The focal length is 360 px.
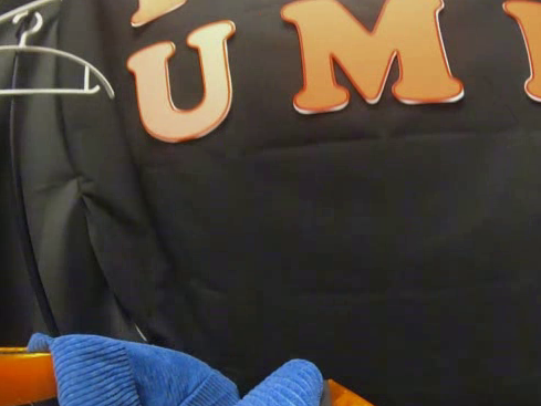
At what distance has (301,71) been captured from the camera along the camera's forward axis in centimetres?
71.8

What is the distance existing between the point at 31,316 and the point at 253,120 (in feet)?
2.859

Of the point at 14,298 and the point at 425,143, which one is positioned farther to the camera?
the point at 14,298

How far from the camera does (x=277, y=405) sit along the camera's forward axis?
10.5cm

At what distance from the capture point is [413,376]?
0.738 m

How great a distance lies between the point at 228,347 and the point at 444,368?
579mm

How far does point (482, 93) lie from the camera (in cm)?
61.8

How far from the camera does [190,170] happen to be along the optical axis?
836 mm

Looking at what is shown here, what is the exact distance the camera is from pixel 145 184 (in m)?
0.889

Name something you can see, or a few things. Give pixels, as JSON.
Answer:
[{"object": "garment", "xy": [132, 397]}]

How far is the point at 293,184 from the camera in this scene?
2.495 feet

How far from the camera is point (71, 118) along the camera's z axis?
31.36 inches

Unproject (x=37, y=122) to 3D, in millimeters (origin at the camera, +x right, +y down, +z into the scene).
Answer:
(-613, -252, 759)

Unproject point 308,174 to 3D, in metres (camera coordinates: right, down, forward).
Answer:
(0.079, -0.070, 0.746)

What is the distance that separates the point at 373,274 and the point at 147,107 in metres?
0.707

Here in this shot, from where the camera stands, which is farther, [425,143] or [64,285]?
[64,285]

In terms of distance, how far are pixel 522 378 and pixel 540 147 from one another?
0.668m
